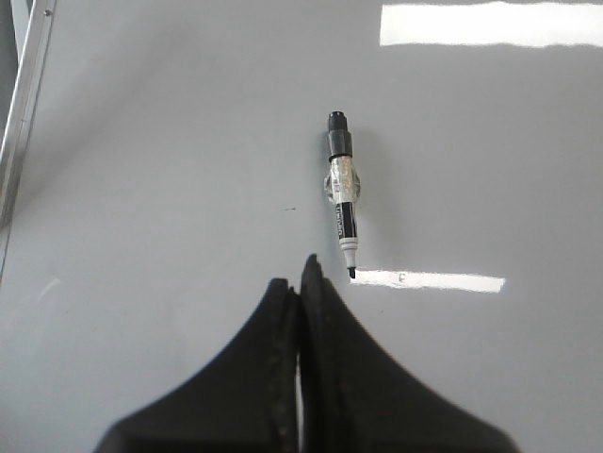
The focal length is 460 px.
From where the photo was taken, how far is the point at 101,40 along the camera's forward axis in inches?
17.05

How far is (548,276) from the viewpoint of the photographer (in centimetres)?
36.5

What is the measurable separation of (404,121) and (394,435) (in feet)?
1.206

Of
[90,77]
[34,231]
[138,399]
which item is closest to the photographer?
[138,399]

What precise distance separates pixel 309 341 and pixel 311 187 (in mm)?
294

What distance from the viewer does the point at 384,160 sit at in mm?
394

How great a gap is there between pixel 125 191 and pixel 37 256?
0.088 metres

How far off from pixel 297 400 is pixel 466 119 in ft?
1.182

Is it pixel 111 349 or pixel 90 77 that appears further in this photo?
pixel 90 77

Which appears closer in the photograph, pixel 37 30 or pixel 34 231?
pixel 34 231

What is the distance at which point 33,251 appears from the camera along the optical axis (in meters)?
0.387

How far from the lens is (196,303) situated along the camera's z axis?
37.2 cm

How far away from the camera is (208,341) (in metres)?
0.365

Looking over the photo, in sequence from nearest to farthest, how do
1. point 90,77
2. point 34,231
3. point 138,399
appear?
point 138,399
point 34,231
point 90,77

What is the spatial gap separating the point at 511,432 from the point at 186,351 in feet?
0.823

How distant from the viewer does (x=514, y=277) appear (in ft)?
1.202

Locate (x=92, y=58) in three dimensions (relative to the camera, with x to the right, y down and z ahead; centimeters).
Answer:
(-19.3, -13.4, 42.8)

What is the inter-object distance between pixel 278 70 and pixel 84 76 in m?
0.177

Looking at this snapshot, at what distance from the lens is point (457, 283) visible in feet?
1.205

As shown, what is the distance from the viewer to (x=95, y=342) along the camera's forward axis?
36.8cm

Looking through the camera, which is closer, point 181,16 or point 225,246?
point 225,246

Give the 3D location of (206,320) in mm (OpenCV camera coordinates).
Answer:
(-76, 91, 369)

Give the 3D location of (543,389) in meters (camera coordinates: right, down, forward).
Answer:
(0.179, 0.137, 0.347)
